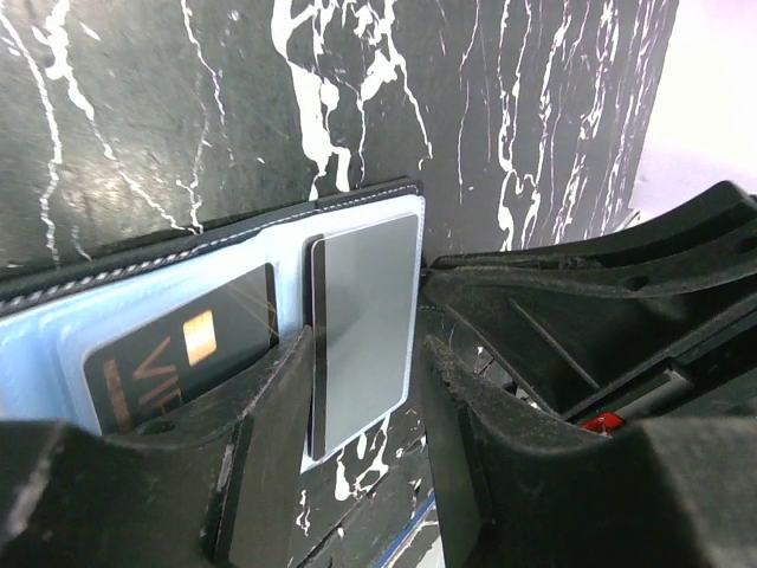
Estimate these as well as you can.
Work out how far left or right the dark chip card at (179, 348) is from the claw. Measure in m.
left by 0.044 metres

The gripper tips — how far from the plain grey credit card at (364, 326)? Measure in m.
approx. 0.022 metres

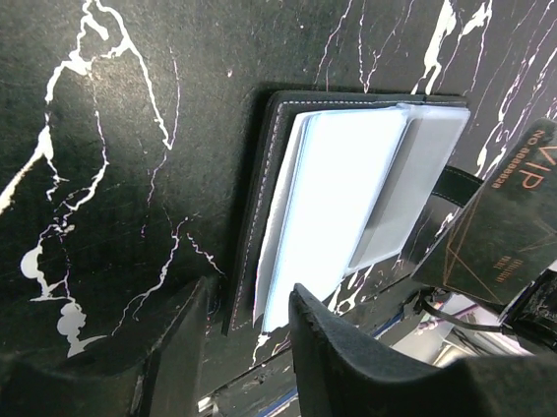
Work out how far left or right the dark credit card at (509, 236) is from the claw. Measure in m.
right by 0.114 metres

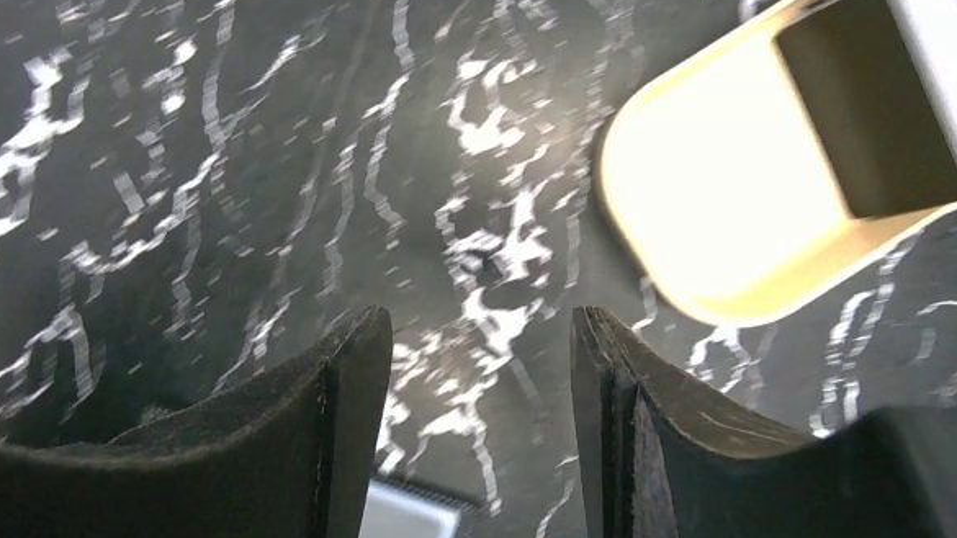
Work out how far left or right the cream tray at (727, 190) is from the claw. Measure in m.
right by 0.102 metres

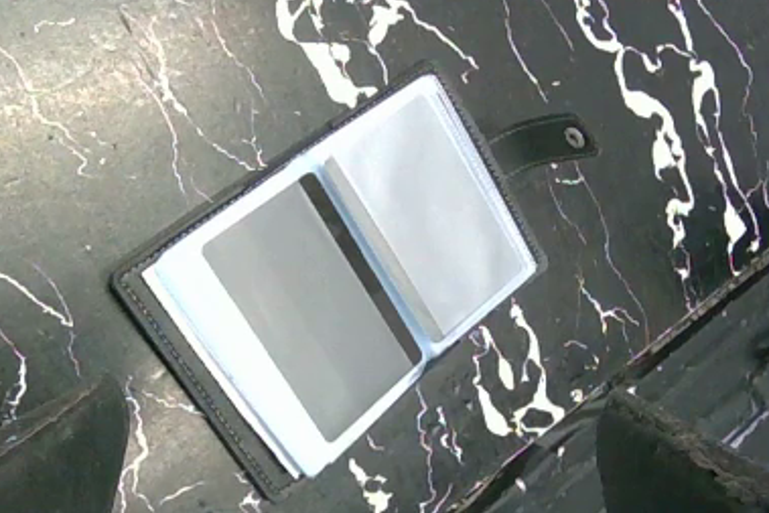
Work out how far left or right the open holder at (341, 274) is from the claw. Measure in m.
left by 0.008 metres

